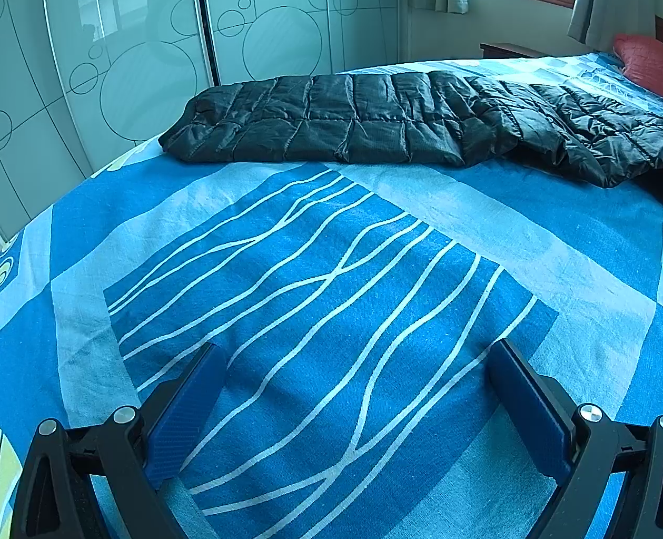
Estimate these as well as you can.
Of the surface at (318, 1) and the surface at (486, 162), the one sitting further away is the surface at (318, 1).
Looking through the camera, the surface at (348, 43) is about 1659 mm away.
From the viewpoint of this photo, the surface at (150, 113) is 1250 mm away.
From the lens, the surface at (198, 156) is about 197 mm away.
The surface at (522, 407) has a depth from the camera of 77 mm.
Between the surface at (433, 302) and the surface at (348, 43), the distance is 2093 mm.
